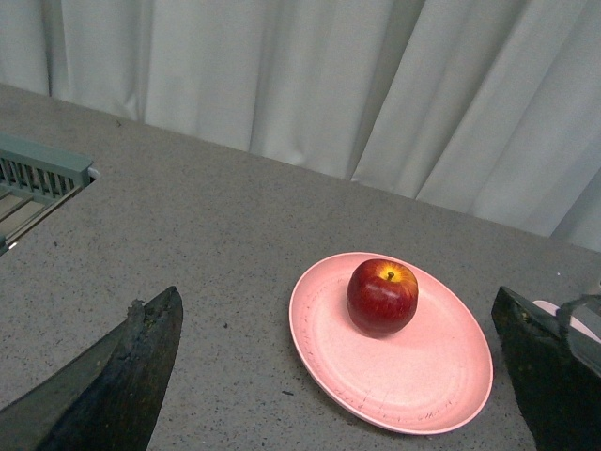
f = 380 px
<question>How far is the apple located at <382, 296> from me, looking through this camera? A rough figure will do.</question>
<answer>I'd estimate 38 centimeters.</answer>
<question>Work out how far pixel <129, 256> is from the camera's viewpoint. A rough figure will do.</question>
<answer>That's 44 centimeters.</answer>
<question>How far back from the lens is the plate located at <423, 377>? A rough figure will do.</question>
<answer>Approximately 39 centimeters.</answer>
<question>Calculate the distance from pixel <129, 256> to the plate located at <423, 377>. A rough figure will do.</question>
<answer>~36 centimeters</answer>
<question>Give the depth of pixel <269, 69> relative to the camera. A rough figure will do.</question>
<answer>Roughly 63 centimeters from the viewpoint.</answer>
